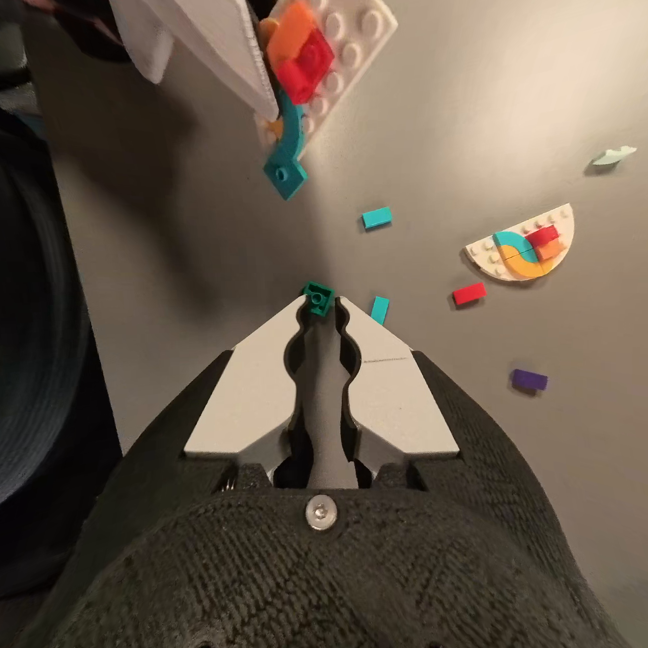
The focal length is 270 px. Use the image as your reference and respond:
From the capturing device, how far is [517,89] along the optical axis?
0.529 ft

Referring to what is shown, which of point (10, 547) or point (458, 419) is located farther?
point (10, 547)

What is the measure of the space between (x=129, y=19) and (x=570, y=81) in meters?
0.227

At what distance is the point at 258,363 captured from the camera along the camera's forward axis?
9.0 cm

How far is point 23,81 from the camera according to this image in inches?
10.32

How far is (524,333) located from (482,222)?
0.225 ft

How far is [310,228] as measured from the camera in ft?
0.524

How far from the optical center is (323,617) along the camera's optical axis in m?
0.039

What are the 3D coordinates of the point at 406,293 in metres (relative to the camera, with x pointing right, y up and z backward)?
(0.048, 0.018, -0.157)

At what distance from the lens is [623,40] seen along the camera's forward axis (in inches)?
6.35

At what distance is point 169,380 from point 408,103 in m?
0.215

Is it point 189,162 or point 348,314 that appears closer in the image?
point 348,314

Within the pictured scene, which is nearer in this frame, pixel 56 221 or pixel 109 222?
pixel 109 222

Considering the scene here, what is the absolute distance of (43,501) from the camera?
0.716 ft

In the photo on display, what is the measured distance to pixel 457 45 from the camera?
0.163 m

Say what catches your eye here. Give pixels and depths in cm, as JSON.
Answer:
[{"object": "small dark green brick", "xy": [317, 298], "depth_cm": 15.6}, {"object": "red tile", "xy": [469, 294], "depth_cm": 15.2}, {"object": "plate", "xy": [354, 42], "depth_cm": 7.4}]

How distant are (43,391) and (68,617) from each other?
203 millimetres

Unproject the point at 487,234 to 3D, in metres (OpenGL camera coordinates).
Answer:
(0.095, 0.052, -0.158)
